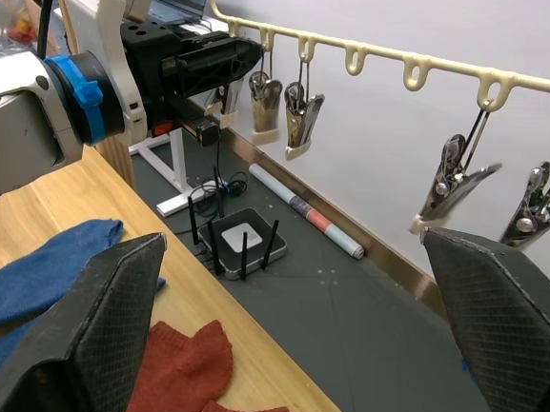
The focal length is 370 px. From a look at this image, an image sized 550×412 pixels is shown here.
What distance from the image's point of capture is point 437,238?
0.328ft

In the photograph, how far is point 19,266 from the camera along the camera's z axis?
37.8 cm

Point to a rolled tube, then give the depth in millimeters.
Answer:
(304, 208), 1329 millimeters

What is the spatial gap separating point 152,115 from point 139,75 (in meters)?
0.024

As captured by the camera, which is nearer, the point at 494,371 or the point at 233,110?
the point at 494,371

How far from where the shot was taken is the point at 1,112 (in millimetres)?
166

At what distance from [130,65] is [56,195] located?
13.63 inches

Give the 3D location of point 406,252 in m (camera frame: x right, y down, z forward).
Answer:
(0.404, 0.143, 1.156)

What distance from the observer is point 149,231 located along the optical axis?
1.439 feet

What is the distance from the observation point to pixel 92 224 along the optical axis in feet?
1.415

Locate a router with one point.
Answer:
(242, 243)

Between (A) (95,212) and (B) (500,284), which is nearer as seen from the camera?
(B) (500,284)

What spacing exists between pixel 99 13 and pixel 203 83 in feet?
0.237

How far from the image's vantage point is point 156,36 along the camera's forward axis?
0.671 feet

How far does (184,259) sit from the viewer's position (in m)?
0.413

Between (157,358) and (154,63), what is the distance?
24.5 centimetres

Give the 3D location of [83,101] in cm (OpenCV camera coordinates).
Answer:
(-9.9, -5.4, 18.7)

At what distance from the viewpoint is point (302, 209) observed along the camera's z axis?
1.333 m

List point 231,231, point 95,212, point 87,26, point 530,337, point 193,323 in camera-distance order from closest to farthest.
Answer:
point 530,337 < point 87,26 < point 193,323 < point 95,212 < point 231,231
